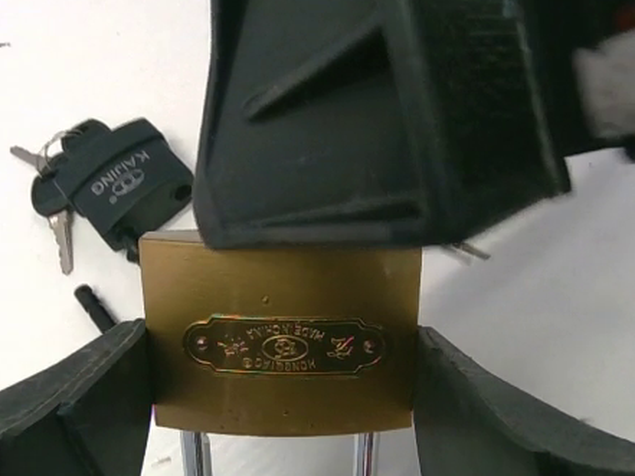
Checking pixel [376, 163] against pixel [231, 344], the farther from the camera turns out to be pixel [231, 344].
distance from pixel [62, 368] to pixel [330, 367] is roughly 5.9 centimetres
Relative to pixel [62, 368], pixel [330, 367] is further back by 2.9 centimetres.
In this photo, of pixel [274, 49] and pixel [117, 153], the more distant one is pixel [117, 153].
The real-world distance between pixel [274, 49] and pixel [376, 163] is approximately 2.6 centimetres.
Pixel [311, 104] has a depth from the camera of 8.8 centimetres.
